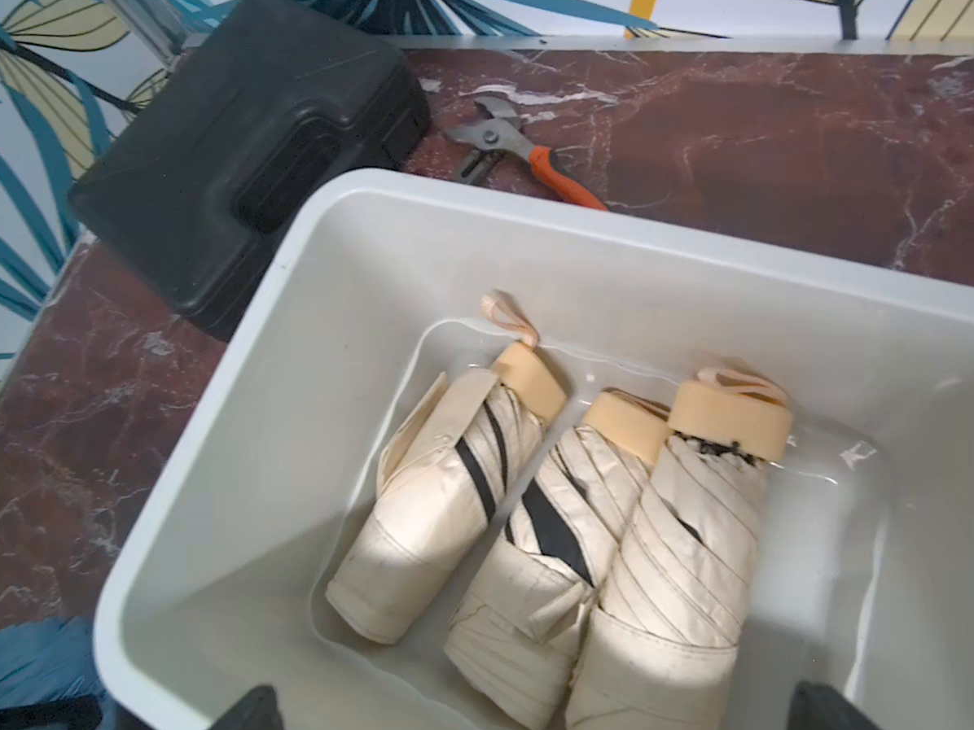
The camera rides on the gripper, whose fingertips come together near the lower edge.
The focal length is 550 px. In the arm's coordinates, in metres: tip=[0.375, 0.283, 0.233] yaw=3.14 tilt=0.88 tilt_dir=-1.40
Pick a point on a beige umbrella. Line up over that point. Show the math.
Beige umbrella: pixel (515, 633)
Where the gripper would land: (618, 675)
Error right in the picture ≈ -0.050 m
Error up in the picture ≈ 0.017 m
Picture right, in the arm's axes = (cos(yaw), sin(yaw)) = (cos(3.14), sin(3.14)) = (-1.000, 0.002)
Picture up, in the arm's axes = (-sin(yaw), cos(yaw)) = (-0.002, -1.000)
Move = error right * picture right + error up * picture up = -0.050 * (-1.000, 0.002) + 0.017 * (-0.002, -1.000) = (0.050, -0.017) m
Goal = tip + move = (0.375, 0.283) + (0.050, -0.017) = (0.425, 0.266) m
Length of the move = sqrt(0.050^2 + (-0.017)^2) = 0.053 m
Lined up already (within 0.02 m)? 0.053 >= 0.02, so no
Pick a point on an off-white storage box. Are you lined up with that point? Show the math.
Off-white storage box: pixel (934, 491)
Where the gripper would land: (618, 675)
Error right in the picture ≈ 0.123 m
Error up in the picture ≈ 0.061 m
Picture right, in the arm's axes = (cos(yaw), sin(yaw)) = (cos(3.14), sin(3.14)) = (-1.000, 0.002)
Picture up, in the arm's axes = (-sin(yaw), cos(yaw)) = (-0.002, -1.000)
Move = error right * picture right + error up * picture up = 0.123 * (-1.000, 0.002) + 0.061 * (-0.002, -1.000) = (-0.123, -0.061) m
Goal = tip + move = (0.375, 0.283) + (-0.123, -0.061) = (0.252, 0.222) m
Length of the move = sqrt((-0.123)^2 + (-0.061)^2) = 0.137 m
Lined up (within 0.02 m)? 0.137 >= 0.02, so no
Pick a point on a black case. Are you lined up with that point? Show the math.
Black case: pixel (293, 100)
Where the gripper would land: (618, 675)
Error right in the picture ≈ -0.212 m
Error up in the picture ≈ 0.347 m
Picture right, in the arm's axes = (cos(yaw), sin(yaw)) = (cos(3.14), sin(3.14)) = (-1.000, 0.002)
Picture up, in the arm's axes = (-sin(yaw), cos(yaw)) = (-0.002, -1.000)
Move = error right * picture right + error up * picture up = -0.212 * (-1.000, 0.002) + 0.347 * (-0.002, -1.000) = (0.211, -0.347) m
Goal = tip + move = (0.375, 0.283) + (0.211, -0.347) = (0.586, -0.064) m
Length of the move = sqrt(0.211^2 + (-0.347)^2) = 0.406 m
Lined up (within 0.02 m)? 0.406 >= 0.02, so no
